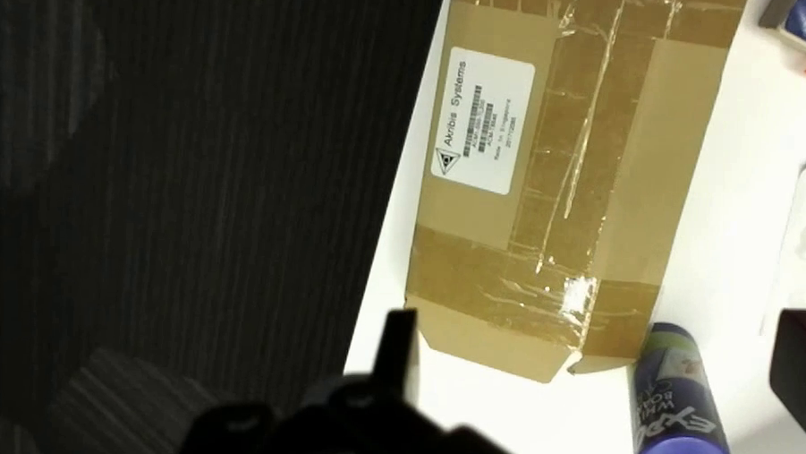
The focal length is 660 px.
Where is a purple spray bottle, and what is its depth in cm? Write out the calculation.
Pixel: (679, 401)
Endpoints: (630, 404), (713, 399)
Span in pixels = sqrt((713 - 630)^2 + (404 - 399)^2) = 83 px
Physical span: about 4.5 cm
Depth = focal length * physical span / span in pixels = 660 * 4.5 / 83 = 35.8 cm
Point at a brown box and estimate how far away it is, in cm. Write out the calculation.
Pixel: (563, 140)
Endpoints: (432, 93), (693, 170)
Span in pixels = sqrt((693 - 432)^2 + (170 - 93)^2) = 272 px
Physical span: about 15.7 cm
Depth = focal length * physical span / span in pixels = 660 * 15.7 / 272 = 38.1 cm
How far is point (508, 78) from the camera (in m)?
0.368
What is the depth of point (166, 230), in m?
1.417
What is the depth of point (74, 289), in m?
1.514
